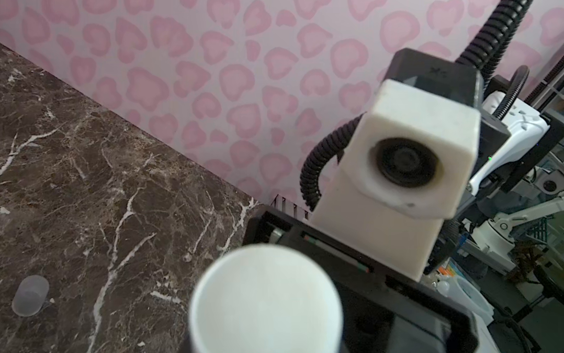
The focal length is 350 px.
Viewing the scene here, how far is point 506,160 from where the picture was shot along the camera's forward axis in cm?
35.9

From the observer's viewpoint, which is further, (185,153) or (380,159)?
(185,153)

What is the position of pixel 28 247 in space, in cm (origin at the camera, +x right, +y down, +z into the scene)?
(-27.9, 7.2, 38.2)

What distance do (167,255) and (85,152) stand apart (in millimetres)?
202

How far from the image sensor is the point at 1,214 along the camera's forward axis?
0.385 metres

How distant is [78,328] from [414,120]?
385 millimetres

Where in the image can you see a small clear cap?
(31, 295)

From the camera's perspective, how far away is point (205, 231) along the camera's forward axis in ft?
1.866

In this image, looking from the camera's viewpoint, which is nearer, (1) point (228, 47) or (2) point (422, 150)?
(2) point (422, 150)

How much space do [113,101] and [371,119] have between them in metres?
0.707

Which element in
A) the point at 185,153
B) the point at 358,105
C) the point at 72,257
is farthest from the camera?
the point at 185,153

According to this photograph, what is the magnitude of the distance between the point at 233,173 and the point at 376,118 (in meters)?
0.675

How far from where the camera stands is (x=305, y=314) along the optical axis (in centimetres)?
5.6

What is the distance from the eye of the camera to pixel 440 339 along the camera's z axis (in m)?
0.135

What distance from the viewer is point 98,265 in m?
0.419

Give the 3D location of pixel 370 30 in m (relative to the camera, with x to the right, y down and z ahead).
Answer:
(0.163, -0.255, 0.636)

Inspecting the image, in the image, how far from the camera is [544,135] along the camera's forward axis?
0.387 m

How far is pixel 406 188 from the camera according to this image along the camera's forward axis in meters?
0.124
